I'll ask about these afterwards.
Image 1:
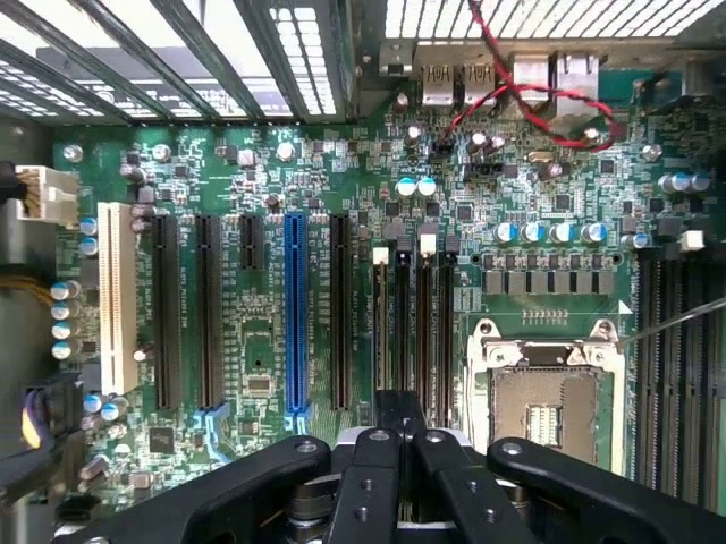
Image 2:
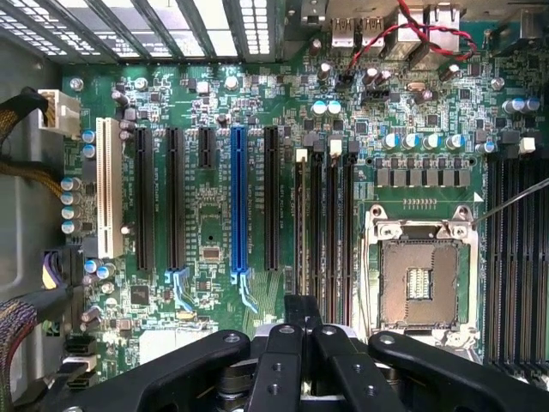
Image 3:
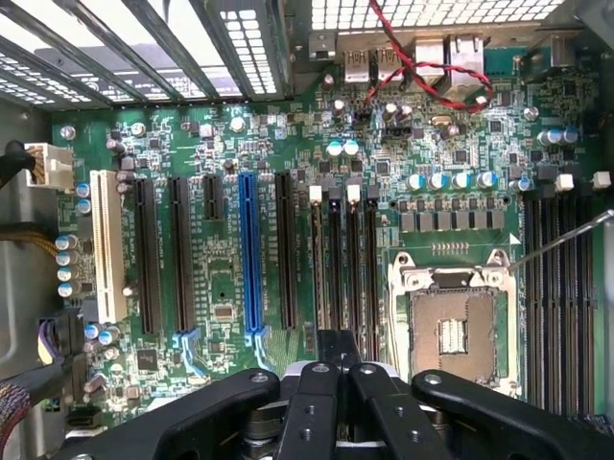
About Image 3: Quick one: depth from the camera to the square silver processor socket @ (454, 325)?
222 mm

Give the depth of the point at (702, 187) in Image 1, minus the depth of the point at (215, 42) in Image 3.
55 mm

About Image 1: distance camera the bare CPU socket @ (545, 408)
210 mm

